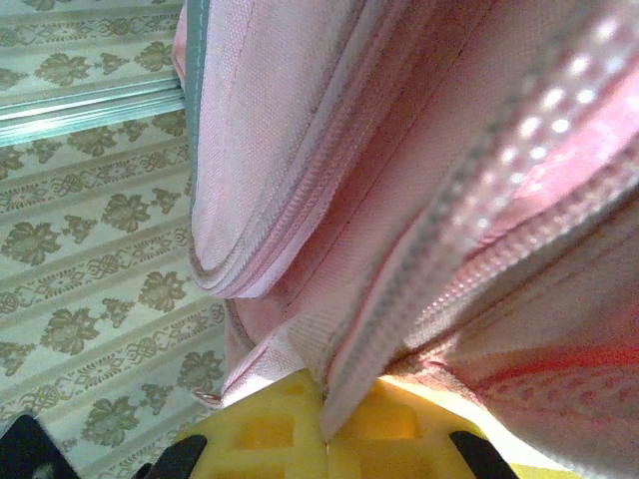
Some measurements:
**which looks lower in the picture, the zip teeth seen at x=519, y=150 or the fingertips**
In the picture, the fingertips appear lower than the zip teeth seen at x=519, y=150.

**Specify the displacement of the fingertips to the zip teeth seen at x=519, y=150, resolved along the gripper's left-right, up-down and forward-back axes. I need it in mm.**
Measured from the fingertips in the gripper frame, the zip teeth seen at x=519, y=150 lies 25mm right, 60mm up and 17mm back.

